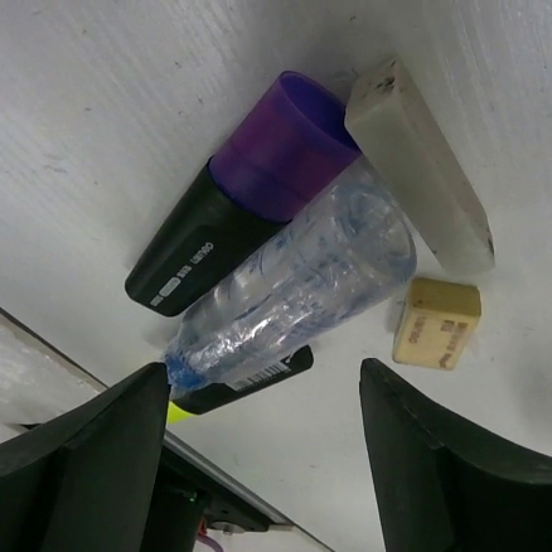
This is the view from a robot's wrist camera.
Q: Does moving the yellow eraser @ 442,311 to the image centre require decreasing its x-coordinate?
A: yes
B: no
A: A
Q: Suppose the yellow eraser @ 442,311 gets flicked horizontally so it leaves the picture as soon as possible. Does it go left or right?
A: left
B: right
A: B
Q: If the photo were flipped horizontally, which side would the white eraser @ 392,125 be on, right or left?
A: left
B: right
A: A
Q: After mirroring the image top-to-bottom, which would appear higher, the yellow eraser @ 442,311 or the white eraser @ 392,125?
A: the white eraser
B: the yellow eraser
A: B
